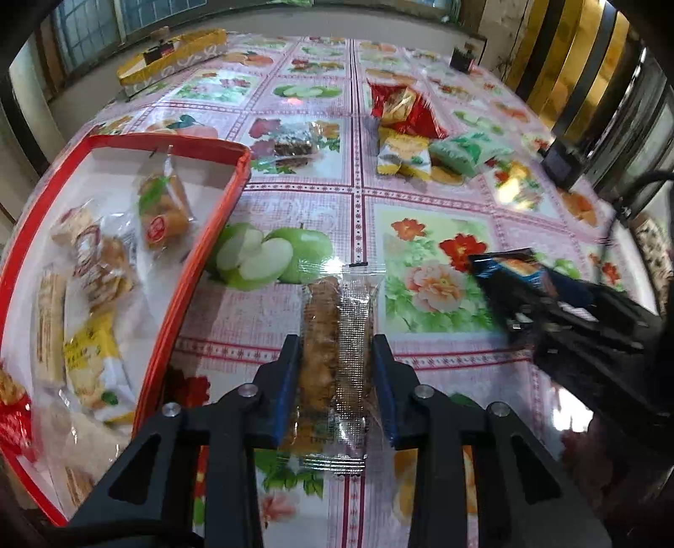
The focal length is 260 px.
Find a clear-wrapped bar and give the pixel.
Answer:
[334,337]

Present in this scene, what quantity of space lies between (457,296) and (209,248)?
14.5 cm

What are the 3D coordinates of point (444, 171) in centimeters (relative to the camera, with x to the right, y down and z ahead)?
(10.0, -9.7, 20.5)

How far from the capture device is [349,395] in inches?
4.20

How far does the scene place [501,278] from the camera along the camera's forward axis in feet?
0.451

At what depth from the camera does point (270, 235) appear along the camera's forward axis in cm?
16.1

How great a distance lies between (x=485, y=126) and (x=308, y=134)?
0.262 metres

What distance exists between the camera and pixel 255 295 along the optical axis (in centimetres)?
14.1

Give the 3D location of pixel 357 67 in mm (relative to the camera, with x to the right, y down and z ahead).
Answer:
(39, -353, 328)

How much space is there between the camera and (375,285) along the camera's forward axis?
13.6cm

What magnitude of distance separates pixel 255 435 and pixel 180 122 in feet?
0.927

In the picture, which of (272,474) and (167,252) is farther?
(167,252)

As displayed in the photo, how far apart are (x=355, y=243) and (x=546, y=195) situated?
0.250 metres

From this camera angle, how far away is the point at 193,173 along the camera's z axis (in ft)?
0.514

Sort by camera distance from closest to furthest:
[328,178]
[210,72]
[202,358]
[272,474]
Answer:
[272,474]
[202,358]
[328,178]
[210,72]

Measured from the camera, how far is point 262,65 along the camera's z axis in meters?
0.291

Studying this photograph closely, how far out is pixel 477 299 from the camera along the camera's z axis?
149 mm

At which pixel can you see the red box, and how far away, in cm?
(202, 235), 11.2 cm

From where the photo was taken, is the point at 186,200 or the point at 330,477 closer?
the point at 330,477
